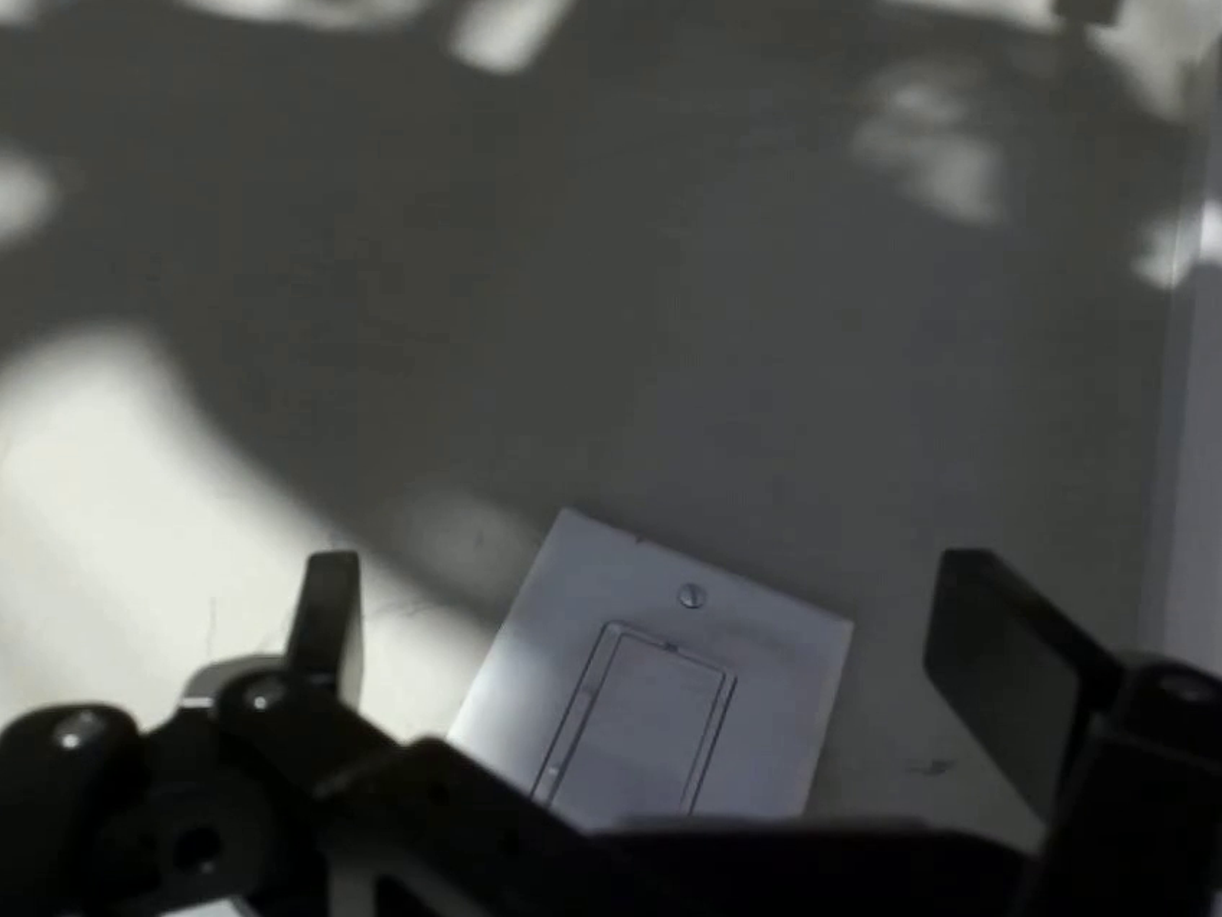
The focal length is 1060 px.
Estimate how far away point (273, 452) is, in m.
0.30
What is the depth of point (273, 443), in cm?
29.9
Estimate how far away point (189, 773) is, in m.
0.11
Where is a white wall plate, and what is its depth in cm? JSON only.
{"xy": [652, 692], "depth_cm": 25.6}
